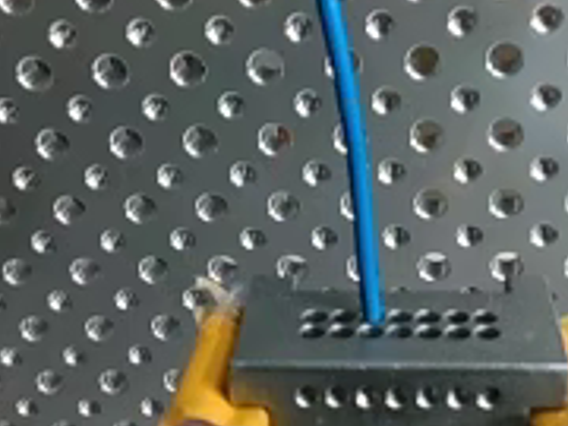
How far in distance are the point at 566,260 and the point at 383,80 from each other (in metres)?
0.071

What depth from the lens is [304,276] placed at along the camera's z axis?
0.885ft

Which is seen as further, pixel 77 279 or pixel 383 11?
pixel 77 279

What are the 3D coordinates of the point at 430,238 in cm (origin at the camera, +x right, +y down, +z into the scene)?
(4.0, 0.7, 25.6)

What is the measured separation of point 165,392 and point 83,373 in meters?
0.025

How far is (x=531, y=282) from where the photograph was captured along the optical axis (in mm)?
136

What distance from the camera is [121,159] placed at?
26.0 centimetres

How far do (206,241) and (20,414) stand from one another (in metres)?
0.094

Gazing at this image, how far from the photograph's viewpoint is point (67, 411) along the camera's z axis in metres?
0.309

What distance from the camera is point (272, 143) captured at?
253mm

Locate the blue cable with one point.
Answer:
(348, 96)

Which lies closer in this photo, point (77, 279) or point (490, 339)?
point (490, 339)

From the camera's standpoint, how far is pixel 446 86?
0.768 ft

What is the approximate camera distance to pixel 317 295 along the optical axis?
0.137 metres

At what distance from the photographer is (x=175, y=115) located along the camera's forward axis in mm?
251

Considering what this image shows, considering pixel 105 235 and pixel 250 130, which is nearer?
pixel 250 130

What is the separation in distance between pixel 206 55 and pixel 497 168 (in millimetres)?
80

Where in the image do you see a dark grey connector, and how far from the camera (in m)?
[402, 348], 0.124 m

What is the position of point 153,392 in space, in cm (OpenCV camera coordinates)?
(-4.0, 5.5, 30.0)
